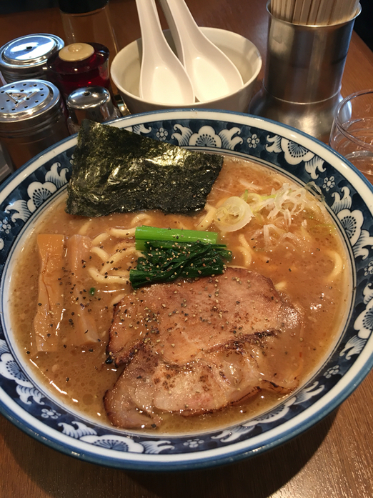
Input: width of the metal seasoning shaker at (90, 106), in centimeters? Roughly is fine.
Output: Something like 3 centimeters.
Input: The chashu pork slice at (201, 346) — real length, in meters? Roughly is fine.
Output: Somewhere around 0.12 meters.
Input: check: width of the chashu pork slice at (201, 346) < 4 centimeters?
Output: Nope.
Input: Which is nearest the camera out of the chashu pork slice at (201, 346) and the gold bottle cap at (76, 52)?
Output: Pretty sure it's the chashu pork slice.
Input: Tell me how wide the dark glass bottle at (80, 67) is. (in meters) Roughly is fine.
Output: I'd put it at 0.05 meters.
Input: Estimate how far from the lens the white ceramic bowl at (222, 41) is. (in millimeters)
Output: That's 391 millimeters.
